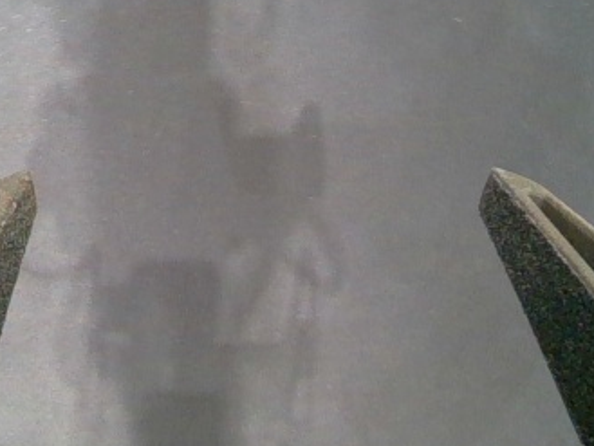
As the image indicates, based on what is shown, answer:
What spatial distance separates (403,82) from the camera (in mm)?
276

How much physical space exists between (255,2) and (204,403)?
0.200 meters

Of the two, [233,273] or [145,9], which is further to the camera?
[233,273]

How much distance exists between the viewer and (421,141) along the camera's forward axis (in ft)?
0.950

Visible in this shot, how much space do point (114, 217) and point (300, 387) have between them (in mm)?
139

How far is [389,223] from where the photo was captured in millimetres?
300

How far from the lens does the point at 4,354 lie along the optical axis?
265mm

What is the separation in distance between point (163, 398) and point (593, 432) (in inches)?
9.38

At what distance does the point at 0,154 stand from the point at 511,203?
0.203 m

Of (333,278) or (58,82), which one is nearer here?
(58,82)

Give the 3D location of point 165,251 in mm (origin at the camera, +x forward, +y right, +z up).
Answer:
(271, -63, -14)

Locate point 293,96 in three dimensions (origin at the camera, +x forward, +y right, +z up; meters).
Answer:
(0.263, -0.003, 0.056)

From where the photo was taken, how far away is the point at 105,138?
0.244 m

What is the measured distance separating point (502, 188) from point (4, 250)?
9.6 centimetres

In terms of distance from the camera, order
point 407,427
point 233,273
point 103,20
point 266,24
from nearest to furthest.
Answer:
point 103,20
point 266,24
point 233,273
point 407,427

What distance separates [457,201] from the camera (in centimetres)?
30.7

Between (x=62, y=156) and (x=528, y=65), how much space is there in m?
0.218

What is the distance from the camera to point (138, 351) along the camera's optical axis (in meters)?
0.285

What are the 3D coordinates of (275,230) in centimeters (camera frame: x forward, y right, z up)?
(28.3, -1.1, -0.3)

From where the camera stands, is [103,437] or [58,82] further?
[103,437]

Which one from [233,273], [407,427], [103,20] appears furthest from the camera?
[407,427]

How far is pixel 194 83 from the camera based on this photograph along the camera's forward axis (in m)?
0.248

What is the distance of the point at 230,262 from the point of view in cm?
28.2
